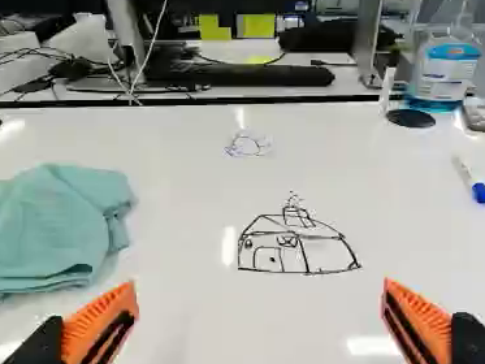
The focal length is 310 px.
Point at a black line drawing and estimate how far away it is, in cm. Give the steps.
Position in the image: (297, 246)
Edges: (243, 232), (344, 237)
Apparent span = sqrt((344 - 243)**2 + (237 - 232)**2) = 101 px
True span ~ 11.4 cm
Depth = focal length * true span / apparent span = 310 * 11.4 / 101 = 35.0 cm
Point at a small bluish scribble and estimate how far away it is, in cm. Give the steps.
Position in the image: (249, 144)
Edges: (228, 144), (271, 144)
Apparent span = 271 - 228 = 43 px
True span ~ 7.2 cm
Depth = focal length * true span / apparent span = 310 * 7.2 / 43 = 51.9 cm
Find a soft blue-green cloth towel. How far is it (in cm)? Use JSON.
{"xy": [35, 238], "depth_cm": 29.0}
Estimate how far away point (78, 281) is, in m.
0.29
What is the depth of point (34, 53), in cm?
70.4
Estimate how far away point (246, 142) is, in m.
0.53
